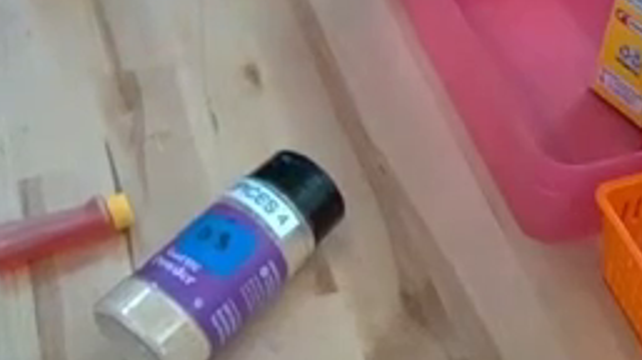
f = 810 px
more remote of the spot at pixel (348, 293) and the spot at pixel (425, 133) ... spot at pixel (425, 133)
more remote of the spot at pixel (33, 11) and the spot at pixel (23, 346) ... spot at pixel (33, 11)
more remote of the spot at pixel (81, 53) and the spot at pixel (405, 241) ... spot at pixel (81, 53)
the spot at pixel (238, 161) depth (from camera) (centimeters) ... 43.9
the spot at pixel (23, 346)–the spot at pixel (348, 293) distance (centimeters) ... 14.2
